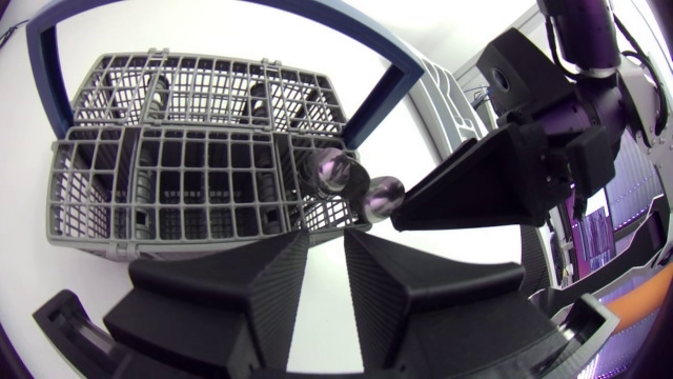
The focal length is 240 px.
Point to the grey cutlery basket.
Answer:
(189,180)

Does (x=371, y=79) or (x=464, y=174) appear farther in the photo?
(x=371, y=79)

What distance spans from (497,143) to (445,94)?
66.6 centimetres

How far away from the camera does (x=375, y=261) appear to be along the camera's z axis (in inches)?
2.43

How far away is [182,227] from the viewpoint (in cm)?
10.3

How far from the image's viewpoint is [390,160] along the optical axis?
394 millimetres

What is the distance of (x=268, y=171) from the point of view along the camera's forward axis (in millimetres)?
143

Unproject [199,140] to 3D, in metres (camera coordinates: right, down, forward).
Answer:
(-0.076, -0.019, 0.127)

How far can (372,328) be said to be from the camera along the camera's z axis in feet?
0.191

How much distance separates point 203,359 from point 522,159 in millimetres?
127

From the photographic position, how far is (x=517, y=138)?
0.275 ft

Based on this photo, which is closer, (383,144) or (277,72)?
(277,72)

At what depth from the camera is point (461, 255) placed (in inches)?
15.18

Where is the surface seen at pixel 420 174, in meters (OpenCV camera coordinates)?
(0.174, 0.005, 0.421)

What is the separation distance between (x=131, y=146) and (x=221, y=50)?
0.285 metres

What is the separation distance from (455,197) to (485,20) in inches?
48.33

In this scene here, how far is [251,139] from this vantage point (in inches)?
5.69

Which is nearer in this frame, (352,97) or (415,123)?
(352,97)
